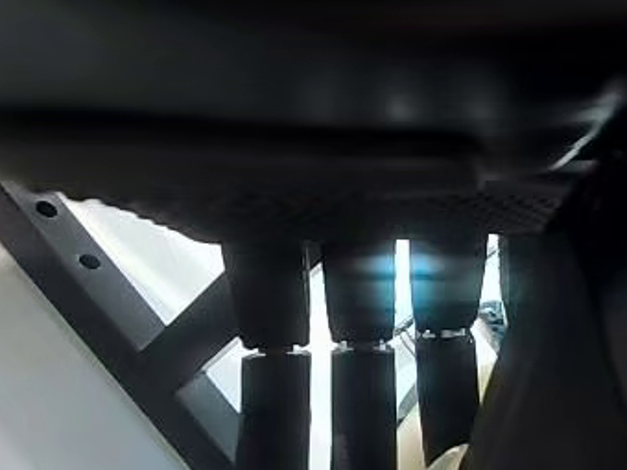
**Quick one: depth of the surface at (x=284, y=441)?**
Close to 13.4 cm.

**Quick one: depth of the surface at (x=229, y=19)?**
Close to 5.0 cm.

**Quick one: depth of the surface at (x=487, y=164)?**
Close to 6.2 cm.

**Quick one: depth of the surface at (x=412, y=203)?**
Close to 7.5 cm.

**Quick one: depth of the surface at (x=246, y=152)?**
Close to 6.4 cm.

